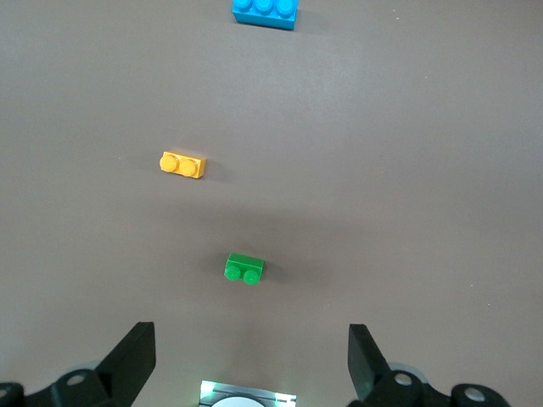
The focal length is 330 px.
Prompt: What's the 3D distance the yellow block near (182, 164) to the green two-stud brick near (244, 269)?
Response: 20.3 cm

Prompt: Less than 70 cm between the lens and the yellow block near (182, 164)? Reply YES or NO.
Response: YES

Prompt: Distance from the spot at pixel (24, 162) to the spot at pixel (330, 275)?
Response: 58.3 cm

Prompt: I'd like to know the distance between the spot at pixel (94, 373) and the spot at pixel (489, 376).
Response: 77.9 cm

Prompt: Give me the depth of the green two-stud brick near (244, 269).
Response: 56.5 cm

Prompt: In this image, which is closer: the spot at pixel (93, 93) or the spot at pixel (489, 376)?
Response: the spot at pixel (93, 93)

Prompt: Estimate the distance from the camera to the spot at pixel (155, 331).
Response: 64.1 cm

